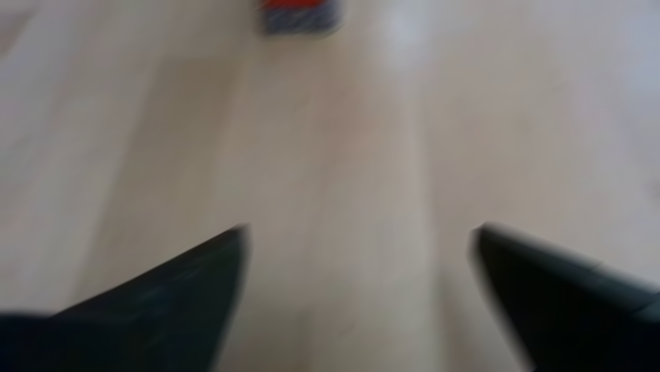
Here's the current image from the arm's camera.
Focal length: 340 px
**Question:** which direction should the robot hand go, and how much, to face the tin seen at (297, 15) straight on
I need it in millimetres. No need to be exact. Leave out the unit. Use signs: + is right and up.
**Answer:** [-29, 80]

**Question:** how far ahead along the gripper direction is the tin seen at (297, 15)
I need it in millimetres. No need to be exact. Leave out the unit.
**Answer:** 111

